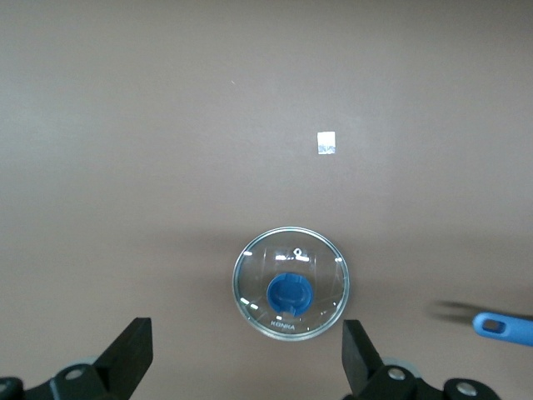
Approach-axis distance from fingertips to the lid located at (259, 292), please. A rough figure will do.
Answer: I'd say 31 cm.
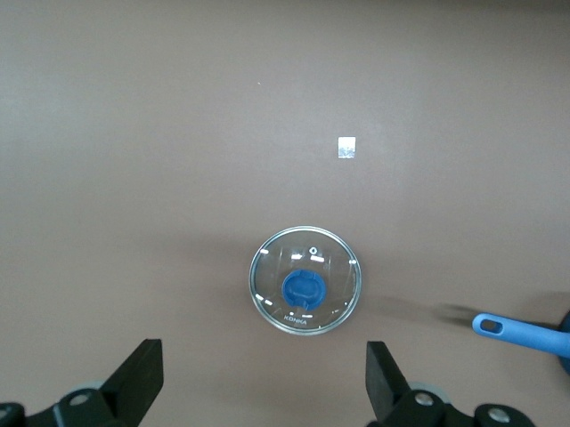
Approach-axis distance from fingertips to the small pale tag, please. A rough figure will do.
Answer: I'd say 36 cm.
